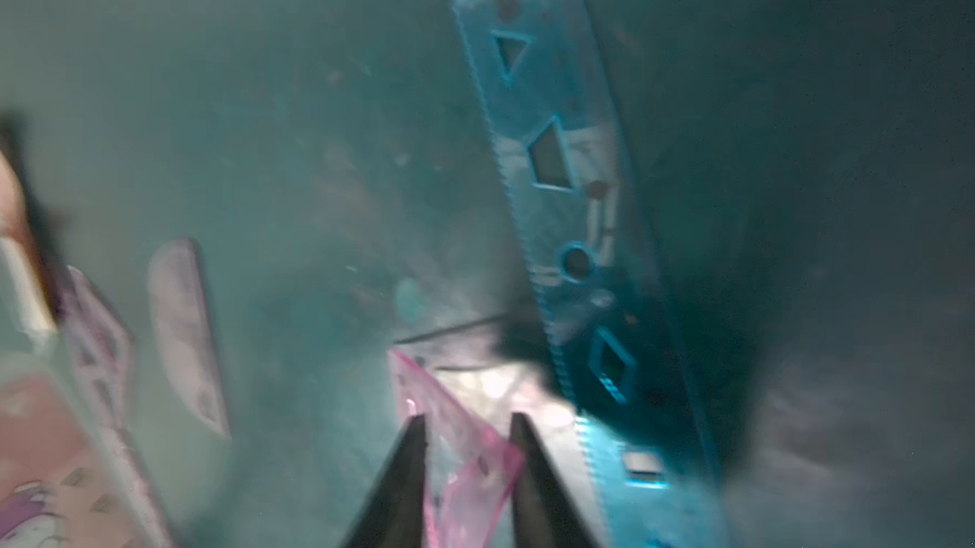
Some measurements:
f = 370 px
> For the gripper to line up with the pink set square located at (454, 482), what vertical move in the gripper frame is needed? Use centimetres.
down by 4
> Must the jaws be moved left so they line up with the blue ruler located at (555, 135)? (yes/no)
No.
> how far forward along the gripper's pointing direction is the blue ruler located at (555, 135) relative to the finger tips
Use centimetres. Digits only.
3
> Is the pink set square located at (454, 482) beyond where the jaws end up after a 3 centimetres advance along their pointing direction? (yes/no)
No.
> I want to point straight at the blue ruler located at (555, 135). In my camera view, up or down?
up
